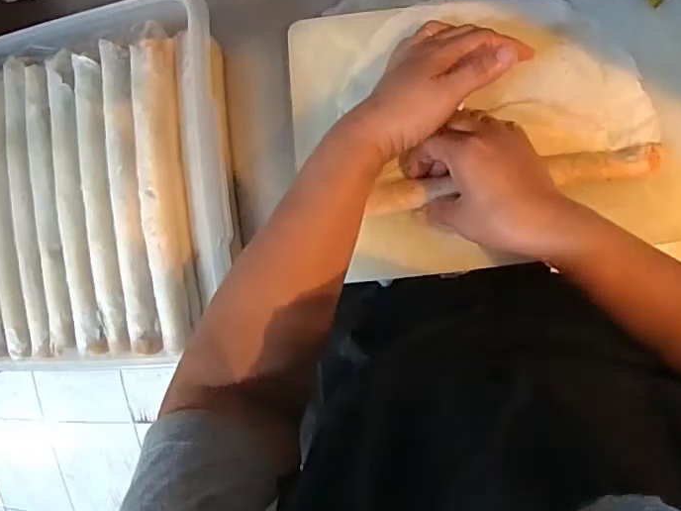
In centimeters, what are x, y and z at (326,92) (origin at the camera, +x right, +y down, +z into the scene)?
(-1.3, -12.4, 45.8)

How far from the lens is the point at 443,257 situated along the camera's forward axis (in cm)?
47.2

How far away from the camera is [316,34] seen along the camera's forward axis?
455 mm

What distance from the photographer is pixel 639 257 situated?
33.8 centimetres

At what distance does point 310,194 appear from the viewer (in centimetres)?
36.9

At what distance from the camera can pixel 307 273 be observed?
1.164ft

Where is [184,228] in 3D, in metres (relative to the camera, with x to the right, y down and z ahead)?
(-0.112, -0.017, 0.427)

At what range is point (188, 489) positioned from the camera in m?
0.26

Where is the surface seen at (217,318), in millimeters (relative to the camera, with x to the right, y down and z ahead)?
(-71, 37, 346)

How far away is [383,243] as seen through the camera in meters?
0.47

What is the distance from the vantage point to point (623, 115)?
1.414 feet

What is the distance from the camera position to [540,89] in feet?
1.44
